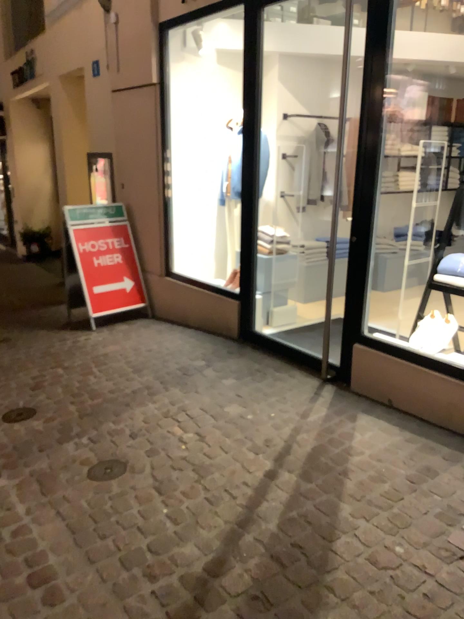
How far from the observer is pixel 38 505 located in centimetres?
227

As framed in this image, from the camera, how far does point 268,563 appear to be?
188 centimetres

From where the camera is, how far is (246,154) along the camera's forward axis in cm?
382

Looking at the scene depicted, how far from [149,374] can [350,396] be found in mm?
1400

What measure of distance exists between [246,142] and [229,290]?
1236 millimetres

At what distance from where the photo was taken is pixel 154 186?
4.84 metres

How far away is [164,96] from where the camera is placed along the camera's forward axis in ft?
15.1

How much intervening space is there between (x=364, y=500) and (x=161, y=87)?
3.83 metres

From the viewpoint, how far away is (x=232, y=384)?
3467 mm

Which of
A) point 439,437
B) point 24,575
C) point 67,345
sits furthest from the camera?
point 67,345

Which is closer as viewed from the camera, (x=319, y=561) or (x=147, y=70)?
(x=319, y=561)

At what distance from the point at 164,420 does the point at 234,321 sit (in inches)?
56.7

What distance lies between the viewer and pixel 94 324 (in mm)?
4996

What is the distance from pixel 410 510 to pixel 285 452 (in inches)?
26.7

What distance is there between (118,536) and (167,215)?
3324 millimetres

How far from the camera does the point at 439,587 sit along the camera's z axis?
1.75m

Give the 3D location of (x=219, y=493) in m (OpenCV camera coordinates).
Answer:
(-0.05, 0.85, 2.31)

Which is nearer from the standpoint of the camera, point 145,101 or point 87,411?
point 87,411

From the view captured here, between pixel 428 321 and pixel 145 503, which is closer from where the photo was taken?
pixel 145 503

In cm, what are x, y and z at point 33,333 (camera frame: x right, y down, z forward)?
(-183, 29, 480)

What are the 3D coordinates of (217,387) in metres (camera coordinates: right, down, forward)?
(-0.09, 0.56, 3.44)

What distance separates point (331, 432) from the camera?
279 cm

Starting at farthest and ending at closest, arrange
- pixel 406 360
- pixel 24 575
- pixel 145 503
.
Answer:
1. pixel 406 360
2. pixel 145 503
3. pixel 24 575
